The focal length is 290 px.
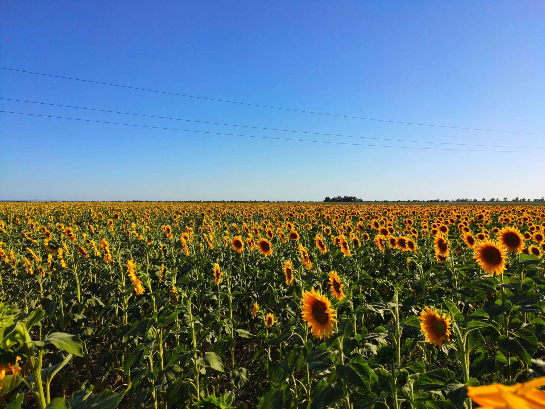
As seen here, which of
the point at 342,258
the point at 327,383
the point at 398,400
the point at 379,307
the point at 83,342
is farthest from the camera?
the point at 342,258

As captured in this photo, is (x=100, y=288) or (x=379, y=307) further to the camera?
(x=100, y=288)

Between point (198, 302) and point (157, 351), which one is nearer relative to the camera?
point (157, 351)

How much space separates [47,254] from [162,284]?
10.2 feet

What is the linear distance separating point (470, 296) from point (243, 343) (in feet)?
11.8

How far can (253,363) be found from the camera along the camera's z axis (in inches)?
167

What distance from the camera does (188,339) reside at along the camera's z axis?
402 centimetres

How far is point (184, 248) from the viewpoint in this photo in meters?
6.79

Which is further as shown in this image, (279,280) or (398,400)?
(279,280)

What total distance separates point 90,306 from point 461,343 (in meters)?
5.32

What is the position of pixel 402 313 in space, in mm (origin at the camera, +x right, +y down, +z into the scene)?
(2355, 1975, 5156)

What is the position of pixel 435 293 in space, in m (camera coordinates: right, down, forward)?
(2.19, 1.20, 3.84)

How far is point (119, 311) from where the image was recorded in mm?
5008

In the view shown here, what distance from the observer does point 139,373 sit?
2658 millimetres

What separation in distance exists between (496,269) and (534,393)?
4.22m

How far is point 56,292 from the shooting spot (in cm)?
513

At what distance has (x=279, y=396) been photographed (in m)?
2.24

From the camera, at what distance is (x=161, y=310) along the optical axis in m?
3.94

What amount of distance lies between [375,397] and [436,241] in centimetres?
500

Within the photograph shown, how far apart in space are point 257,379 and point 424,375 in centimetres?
260

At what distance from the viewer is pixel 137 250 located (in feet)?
21.3

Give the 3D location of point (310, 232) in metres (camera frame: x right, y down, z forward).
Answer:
(1.51, 1.10, 11.44)

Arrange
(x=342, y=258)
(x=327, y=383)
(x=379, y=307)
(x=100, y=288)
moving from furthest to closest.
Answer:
(x=342, y=258) → (x=100, y=288) → (x=379, y=307) → (x=327, y=383)
